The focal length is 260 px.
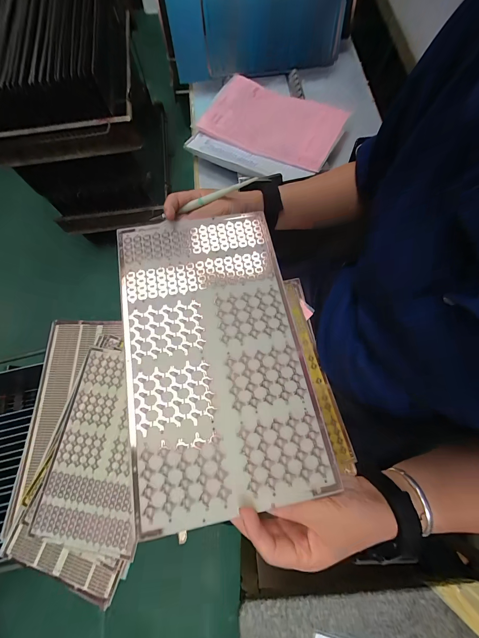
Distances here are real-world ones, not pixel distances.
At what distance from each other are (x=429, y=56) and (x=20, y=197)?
144.9cm

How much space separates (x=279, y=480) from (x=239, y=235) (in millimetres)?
269

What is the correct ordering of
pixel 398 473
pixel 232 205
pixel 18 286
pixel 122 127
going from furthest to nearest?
pixel 18 286, pixel 122 127, pixel 232 205, pixel 398 473

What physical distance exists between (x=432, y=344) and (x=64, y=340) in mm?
603

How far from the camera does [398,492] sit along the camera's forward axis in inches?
9.73

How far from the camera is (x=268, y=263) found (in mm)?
309

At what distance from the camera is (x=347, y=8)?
2.115 feet

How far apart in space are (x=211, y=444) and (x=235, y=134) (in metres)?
0.66

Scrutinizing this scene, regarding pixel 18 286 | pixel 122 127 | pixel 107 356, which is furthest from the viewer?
pixel 18 286

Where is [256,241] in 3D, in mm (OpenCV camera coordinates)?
(21, -97, 319)

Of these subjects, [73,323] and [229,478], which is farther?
[73,323]

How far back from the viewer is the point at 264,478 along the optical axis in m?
0.23

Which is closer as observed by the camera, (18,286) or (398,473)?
(398,473)

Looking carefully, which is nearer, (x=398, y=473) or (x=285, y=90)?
(x=398, y=473)

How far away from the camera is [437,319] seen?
229 millimetres

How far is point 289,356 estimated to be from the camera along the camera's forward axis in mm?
272

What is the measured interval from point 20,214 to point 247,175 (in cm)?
116.8

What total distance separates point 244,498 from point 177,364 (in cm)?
13.6

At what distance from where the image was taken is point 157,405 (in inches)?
9.83

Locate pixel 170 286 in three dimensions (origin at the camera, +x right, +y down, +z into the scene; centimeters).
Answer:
(-7.9, -3.7, 29.3)

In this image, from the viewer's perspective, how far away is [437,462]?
0.933 ft

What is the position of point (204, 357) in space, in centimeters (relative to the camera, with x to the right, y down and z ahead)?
(-3.7, 4.1, 26.8)

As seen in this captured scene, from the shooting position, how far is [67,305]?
1.56 metres
